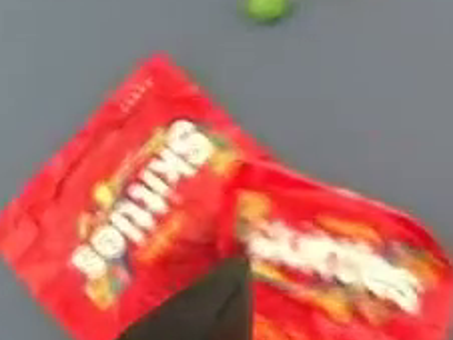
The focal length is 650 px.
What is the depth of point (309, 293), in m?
0.184
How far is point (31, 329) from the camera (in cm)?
20.4
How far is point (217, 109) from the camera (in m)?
0.213
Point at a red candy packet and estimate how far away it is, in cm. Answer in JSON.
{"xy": [101, 237], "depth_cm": 20.2}
